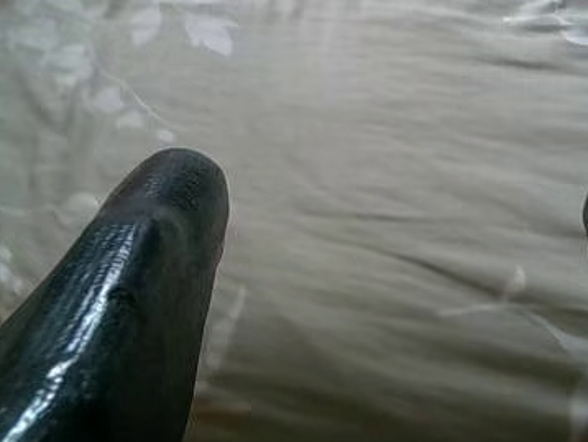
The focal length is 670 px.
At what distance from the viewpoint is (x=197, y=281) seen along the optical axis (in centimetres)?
8.9

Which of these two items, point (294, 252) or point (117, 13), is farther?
point (117, 13)

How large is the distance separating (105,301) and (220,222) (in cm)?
4.1

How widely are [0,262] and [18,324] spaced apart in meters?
0.32

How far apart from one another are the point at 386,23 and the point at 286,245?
18.2 cm

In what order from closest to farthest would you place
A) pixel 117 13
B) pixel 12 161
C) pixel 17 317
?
pixel 17 317, pixel 12 161, pixel 117 13

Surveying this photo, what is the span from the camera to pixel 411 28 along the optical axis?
1.431ft

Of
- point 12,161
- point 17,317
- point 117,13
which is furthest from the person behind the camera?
point 117,13

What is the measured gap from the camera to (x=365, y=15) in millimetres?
443

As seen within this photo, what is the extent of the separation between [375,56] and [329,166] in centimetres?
9.4

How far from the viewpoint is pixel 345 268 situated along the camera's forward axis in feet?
1.14

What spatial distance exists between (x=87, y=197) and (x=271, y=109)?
0.12 m

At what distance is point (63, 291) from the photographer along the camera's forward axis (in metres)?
0.07

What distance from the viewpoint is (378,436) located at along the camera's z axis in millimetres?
338

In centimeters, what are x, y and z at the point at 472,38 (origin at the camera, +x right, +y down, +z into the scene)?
(12.0, -12.3, 43.1)

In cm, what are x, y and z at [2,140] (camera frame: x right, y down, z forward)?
(-16.4, -4.6, 39.0)

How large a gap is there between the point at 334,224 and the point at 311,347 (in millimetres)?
66

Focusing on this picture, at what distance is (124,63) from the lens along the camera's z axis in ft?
1.38

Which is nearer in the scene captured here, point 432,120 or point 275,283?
point 275,283

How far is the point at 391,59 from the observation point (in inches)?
16.61

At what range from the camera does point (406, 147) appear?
1.261 feet

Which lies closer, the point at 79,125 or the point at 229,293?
the point at 229,293

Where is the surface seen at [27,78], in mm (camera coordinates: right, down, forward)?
(-162, -88, 414)
